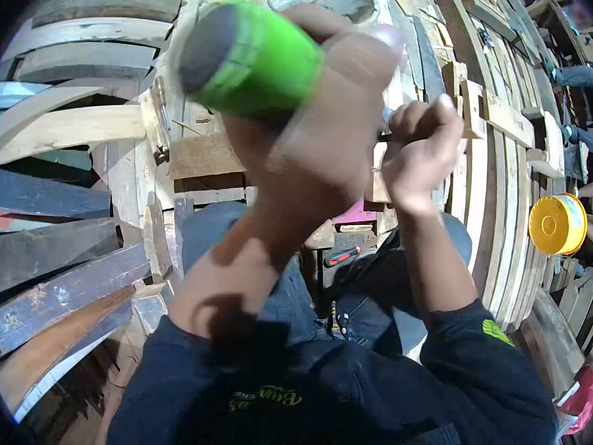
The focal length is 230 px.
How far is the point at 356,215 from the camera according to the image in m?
0.652

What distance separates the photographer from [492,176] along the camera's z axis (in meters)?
0.530

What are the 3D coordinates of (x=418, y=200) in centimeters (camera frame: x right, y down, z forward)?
(11.9, -2.2, 19.9)

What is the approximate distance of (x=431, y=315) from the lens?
10.01 inches

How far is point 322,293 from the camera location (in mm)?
688

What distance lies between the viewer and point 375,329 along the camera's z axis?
1.195 feet

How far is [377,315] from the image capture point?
363 mm

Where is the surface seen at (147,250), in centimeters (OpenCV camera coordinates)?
(-43.0, 7.7, 55.3)

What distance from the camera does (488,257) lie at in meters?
0.575

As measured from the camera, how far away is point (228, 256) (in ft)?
0.500

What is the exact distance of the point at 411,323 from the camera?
0.332 meters

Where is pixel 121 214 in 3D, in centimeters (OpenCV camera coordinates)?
(-56.9, -3.0, 58.1)

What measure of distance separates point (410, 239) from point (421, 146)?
11.3 cm
